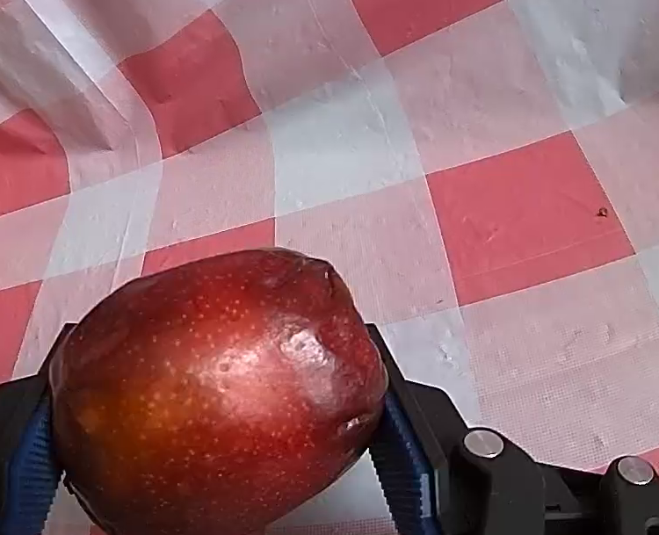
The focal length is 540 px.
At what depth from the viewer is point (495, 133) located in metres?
0.18

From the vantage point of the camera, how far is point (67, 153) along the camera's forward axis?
253mm

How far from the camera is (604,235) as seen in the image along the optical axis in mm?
148

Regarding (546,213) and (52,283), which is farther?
(52,283)

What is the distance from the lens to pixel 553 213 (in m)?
0.16

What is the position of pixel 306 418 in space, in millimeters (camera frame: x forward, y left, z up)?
(81, 3, -23)

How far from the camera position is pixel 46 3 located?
181 millimetres

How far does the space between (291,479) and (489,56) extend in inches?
6.51

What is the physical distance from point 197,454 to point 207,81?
0.612 ft

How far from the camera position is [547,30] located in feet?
0.58

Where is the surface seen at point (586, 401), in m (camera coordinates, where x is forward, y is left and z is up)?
(0.123, -0.066, -0.035)

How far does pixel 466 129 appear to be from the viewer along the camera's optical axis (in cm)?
18.8

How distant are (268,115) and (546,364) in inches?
5.95

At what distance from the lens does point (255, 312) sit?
82mm

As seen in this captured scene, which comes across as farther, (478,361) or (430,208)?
(430,208)

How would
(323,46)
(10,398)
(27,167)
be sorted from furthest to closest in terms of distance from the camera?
(27,167)
(323,46)
(10,398)

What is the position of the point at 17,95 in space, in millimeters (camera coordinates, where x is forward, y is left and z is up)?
(218, 148, 81)

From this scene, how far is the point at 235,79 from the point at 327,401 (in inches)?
6.82

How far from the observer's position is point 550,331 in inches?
5.43

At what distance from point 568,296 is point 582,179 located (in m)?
0.04

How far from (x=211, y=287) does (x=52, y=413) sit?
3.6 cm

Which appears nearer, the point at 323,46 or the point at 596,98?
the point at 596,98

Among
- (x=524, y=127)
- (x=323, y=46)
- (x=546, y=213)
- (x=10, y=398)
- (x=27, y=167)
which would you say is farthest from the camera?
(x=27, y=167)
